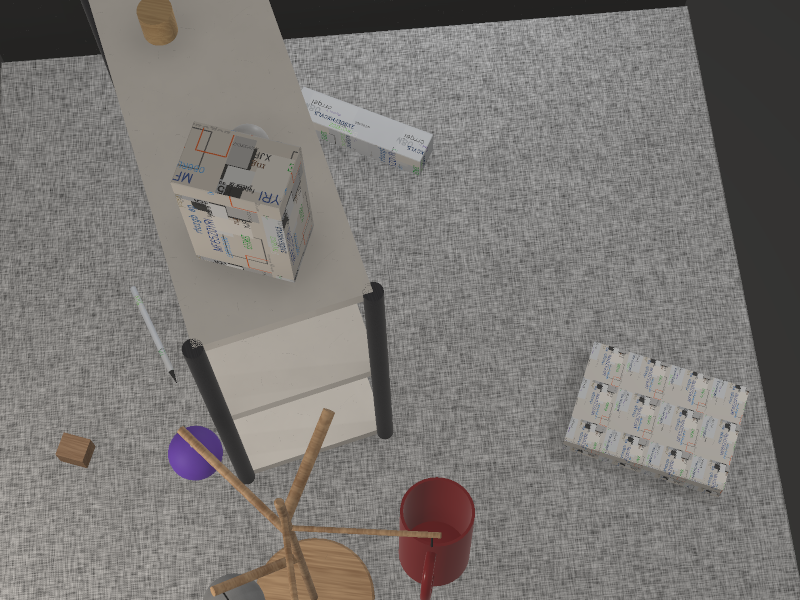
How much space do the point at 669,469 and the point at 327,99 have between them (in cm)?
65.7

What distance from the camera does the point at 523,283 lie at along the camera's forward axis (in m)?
1.823

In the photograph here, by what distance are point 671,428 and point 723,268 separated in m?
0.244

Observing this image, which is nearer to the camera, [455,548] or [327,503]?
[455,548]

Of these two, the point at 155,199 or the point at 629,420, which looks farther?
the point at 629,420

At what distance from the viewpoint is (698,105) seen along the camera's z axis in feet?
6.299

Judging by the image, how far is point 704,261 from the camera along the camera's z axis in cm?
183.1

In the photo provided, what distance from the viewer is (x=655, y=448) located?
1702mm

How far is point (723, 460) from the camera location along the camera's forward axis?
1694 mm

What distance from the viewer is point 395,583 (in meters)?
1.677

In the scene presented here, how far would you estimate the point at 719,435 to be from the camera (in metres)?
1.707

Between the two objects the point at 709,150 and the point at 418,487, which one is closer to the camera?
the point at 418,487

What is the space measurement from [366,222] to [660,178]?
1.290 ft

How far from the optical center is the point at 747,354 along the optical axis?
178.1 cm

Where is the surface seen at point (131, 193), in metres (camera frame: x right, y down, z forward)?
(-0.356, -0.141, 1.882)

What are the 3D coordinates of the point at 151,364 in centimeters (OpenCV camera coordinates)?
(-31.3, 8.1, 178.8)

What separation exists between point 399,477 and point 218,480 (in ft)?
0.723
